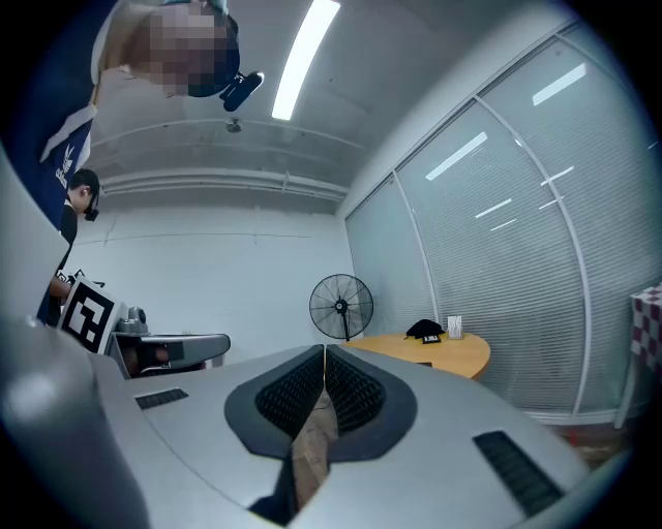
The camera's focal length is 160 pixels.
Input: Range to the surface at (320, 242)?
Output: approximately 7.7 feet
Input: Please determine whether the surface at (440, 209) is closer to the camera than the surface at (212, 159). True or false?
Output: true
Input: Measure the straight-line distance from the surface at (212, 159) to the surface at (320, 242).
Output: approximately 7.2 feet
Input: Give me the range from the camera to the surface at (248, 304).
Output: approximately 5.7 feet
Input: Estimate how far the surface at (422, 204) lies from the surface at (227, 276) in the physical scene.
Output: approximately 7.4 feet
